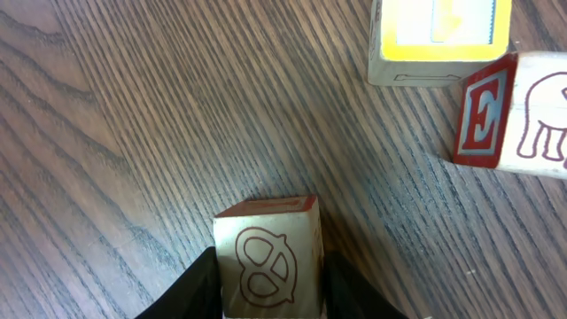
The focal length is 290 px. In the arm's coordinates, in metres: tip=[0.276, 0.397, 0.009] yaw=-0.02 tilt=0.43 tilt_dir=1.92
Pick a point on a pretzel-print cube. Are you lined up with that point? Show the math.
Pretzel-print cube: pixel (265, 257)
Spot straight below the gripper: (280, 264)
Offset right in the picture ≈ -0.003 m
Offset up in the picture ≈ 0.005 m
Picture right, in the arm's axes = (cos(yaw), sin(yaw)) = (cos(-0.02), sin(-0.02)) = (1.000, -0.020)
Picture up, in the arm's axes = (-sin(yaw), cos(yaw)) = (0.020, 1.000)
Move = offset right × picture right + offset up × picture up = -0.003 × (1.000, -0.020) + 0.005 × (0.020, 1.000) = (-0.003, 0.005) m
Goal = tip + move = (0.276, 0.397) + (-0.003, 0.005) = (0.273, 0.402) m
Distance to move = √((-0.003)² + 0.005²) = 0.006 m
Lined up (within 0.02 m)? 0.006 < 0.02, so yes
